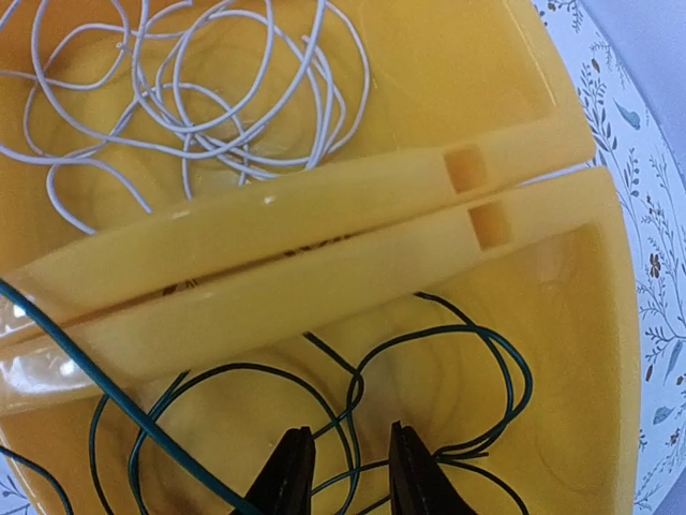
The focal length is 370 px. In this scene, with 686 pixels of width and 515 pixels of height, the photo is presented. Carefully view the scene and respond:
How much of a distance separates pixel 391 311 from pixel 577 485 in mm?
84

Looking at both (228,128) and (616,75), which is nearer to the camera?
(228,128)

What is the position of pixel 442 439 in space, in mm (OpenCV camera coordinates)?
(38, 72, 128)

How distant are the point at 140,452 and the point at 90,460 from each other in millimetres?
20

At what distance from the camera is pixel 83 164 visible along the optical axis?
4.24 inches

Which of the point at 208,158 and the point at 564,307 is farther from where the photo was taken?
the point at 208,158

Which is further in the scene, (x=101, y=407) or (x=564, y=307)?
(x=101, y=407)

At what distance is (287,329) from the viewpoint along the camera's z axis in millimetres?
46

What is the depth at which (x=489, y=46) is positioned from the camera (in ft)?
0.21

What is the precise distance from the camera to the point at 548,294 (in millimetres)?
70

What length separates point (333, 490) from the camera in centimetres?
12.0

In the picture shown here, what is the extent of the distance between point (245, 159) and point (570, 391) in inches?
4.57

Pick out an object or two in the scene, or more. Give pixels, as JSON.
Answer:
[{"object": "white cable", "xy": [193, 107]}]

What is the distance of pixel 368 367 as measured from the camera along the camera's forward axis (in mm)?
125

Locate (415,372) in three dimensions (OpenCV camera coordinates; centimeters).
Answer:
(2.6, 4.3, 12.8)

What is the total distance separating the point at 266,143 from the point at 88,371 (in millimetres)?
98

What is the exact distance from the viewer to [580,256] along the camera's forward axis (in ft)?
0.20

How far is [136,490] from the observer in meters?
0.10
